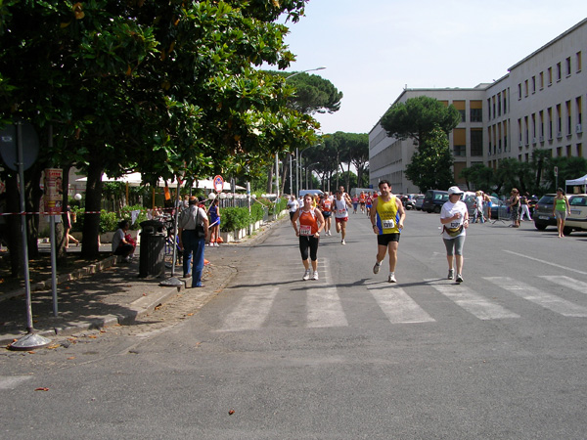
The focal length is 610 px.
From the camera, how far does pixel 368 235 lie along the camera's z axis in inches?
941

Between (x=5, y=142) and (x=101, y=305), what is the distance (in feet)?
10.0

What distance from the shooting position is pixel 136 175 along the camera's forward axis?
21609 millimetres

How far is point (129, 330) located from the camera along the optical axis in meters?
8.00

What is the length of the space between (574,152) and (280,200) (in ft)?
79.0

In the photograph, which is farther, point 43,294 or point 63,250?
point 63,250

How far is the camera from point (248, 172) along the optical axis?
16.2 meters

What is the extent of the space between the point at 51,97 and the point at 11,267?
18.5 ft

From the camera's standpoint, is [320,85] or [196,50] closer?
[196,50]

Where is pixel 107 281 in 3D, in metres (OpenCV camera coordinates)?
(-3.75, 1.23, 12.19)

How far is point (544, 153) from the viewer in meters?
41.8

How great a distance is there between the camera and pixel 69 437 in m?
4.09

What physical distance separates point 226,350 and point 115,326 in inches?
96.0

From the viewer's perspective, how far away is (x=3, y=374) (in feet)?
19.2

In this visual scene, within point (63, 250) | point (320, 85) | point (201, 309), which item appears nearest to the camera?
point (201, 309)

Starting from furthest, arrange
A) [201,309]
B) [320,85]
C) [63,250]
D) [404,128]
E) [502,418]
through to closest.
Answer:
[404,128]
[320,85]
[63,250]
[201,309]
[502,418]

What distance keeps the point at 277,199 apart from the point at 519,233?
25.4 m

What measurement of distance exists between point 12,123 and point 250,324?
385 cm

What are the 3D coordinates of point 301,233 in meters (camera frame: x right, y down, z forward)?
(0.16, 0.26, 11.82)

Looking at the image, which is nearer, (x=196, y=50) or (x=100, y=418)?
(x=100, y=418)

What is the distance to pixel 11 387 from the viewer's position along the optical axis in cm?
539

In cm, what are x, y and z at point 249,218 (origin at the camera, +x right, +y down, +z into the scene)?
(-185, -6, 2577)

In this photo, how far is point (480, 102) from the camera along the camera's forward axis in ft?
257
